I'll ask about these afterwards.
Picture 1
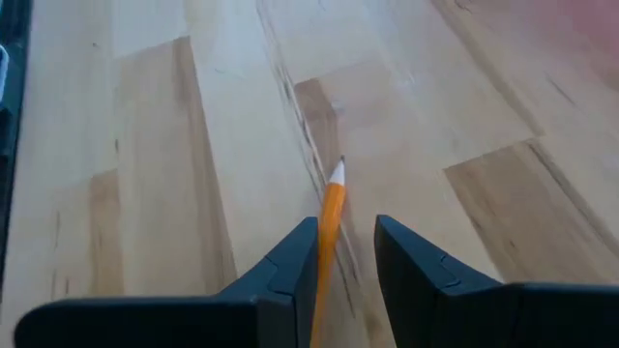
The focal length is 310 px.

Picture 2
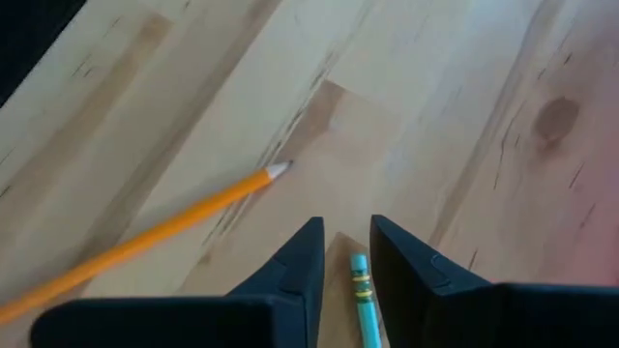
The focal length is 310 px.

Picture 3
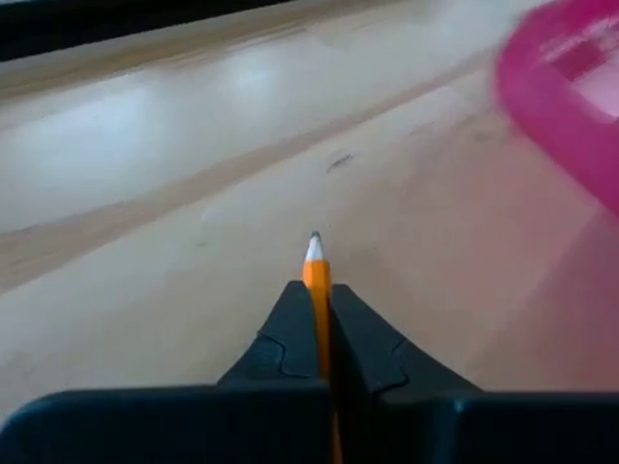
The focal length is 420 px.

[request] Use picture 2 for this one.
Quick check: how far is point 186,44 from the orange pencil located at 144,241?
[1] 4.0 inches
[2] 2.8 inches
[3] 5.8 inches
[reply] [1]
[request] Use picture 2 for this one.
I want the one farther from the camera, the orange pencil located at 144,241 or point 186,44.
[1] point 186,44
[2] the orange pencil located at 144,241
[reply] [1]
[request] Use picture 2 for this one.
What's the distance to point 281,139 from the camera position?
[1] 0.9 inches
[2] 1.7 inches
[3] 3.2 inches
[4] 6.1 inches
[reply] [4]
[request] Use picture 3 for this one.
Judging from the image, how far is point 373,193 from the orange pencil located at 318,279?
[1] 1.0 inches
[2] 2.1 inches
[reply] [2]
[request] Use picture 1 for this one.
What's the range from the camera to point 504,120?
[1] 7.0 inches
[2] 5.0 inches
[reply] [2]
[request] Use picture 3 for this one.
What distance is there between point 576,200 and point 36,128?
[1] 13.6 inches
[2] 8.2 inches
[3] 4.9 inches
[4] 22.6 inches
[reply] [2]
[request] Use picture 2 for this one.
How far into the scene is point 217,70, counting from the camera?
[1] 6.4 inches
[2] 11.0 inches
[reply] [1]
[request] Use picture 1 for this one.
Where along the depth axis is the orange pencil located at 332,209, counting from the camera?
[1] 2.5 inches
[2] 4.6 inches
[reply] [2]
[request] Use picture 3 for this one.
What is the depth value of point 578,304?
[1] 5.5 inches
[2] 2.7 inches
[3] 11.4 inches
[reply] [1]
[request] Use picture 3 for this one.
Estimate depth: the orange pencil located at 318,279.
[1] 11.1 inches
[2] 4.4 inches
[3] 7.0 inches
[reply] [2]
